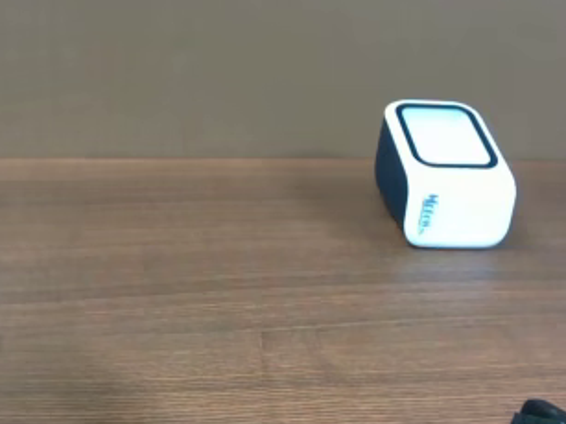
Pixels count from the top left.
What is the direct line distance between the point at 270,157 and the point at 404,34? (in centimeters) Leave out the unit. 18.1
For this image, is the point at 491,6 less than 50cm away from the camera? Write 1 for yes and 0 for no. 0
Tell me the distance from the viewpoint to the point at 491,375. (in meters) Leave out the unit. 0.383
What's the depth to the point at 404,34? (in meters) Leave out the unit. 0.610
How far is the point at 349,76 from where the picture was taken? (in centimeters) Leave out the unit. 62.1
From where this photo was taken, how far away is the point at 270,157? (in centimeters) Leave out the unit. 64.8
